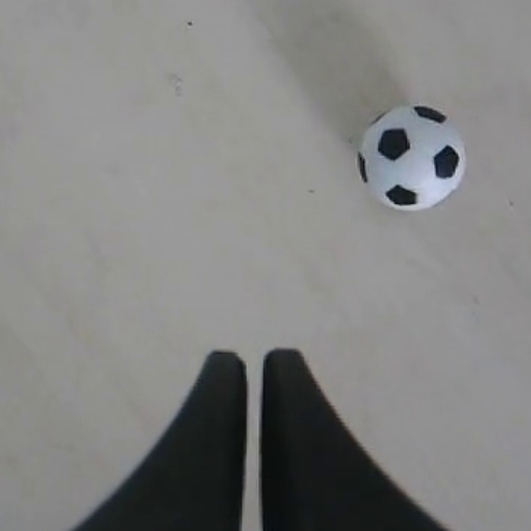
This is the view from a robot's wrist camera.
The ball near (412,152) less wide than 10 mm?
no
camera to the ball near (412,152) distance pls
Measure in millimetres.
about 235 mm
